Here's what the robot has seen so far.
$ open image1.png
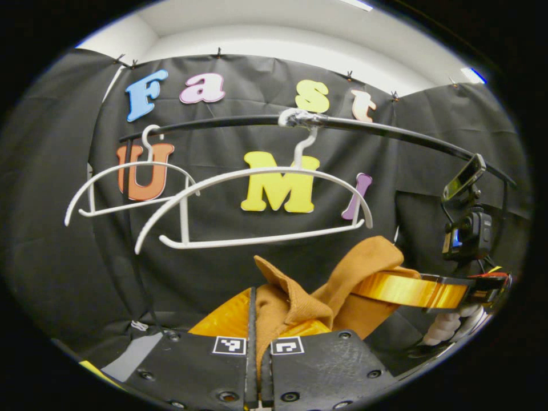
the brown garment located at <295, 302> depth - 98 mm.
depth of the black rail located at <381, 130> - 175 mm.
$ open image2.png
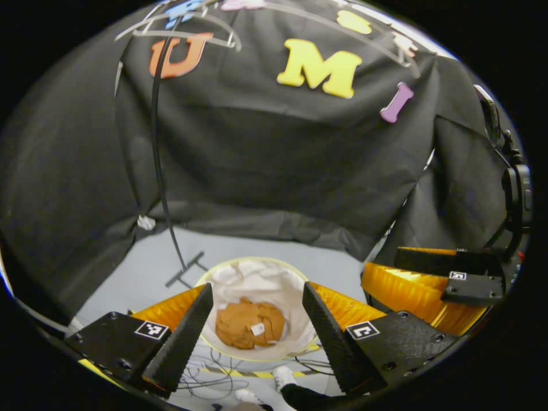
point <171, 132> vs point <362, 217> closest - Point <171, 132>.
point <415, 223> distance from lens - 812 mm.
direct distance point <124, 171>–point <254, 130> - 726 mm.
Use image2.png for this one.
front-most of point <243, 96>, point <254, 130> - Point <243, 96>.
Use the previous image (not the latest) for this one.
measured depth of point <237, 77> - 653 mm.
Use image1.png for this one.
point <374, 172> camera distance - 834 mm.
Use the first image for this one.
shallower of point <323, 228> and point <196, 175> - Point <196, 175>.
